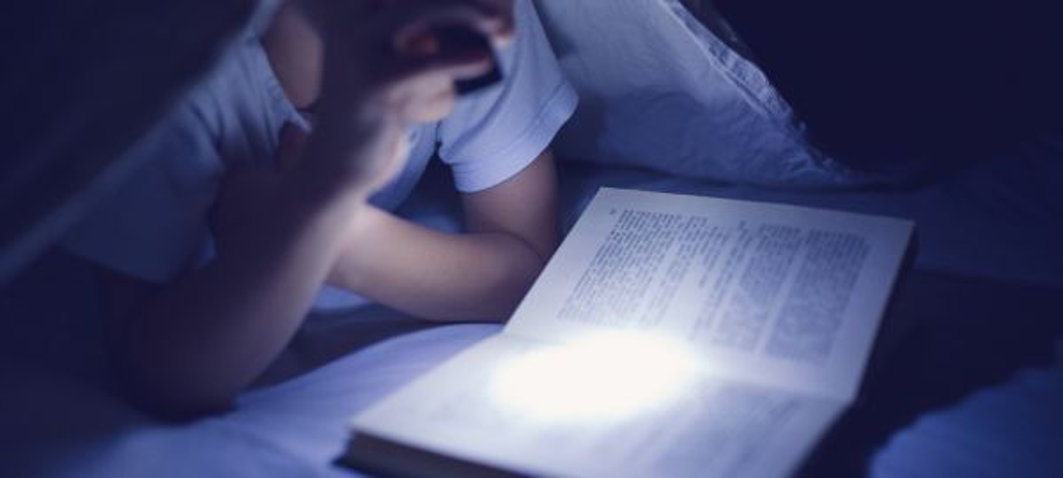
Depth check: is the spot at pixel (1035,69) in front of the spot at pixel (1023,363) from the camera's point of view? Reply YES or NO.
Answer:
NO.
Give me the range from the camera to the book page at (727,285).
Answer:
Approx. 73.5 cm.
How far back from the lens is the spot at pixel (721,142)?
Answer:
Approx. 101.8 cm.
Report the depth value at the spot at pixel (580,278).
Answer:
Approx. 77.1 cm.
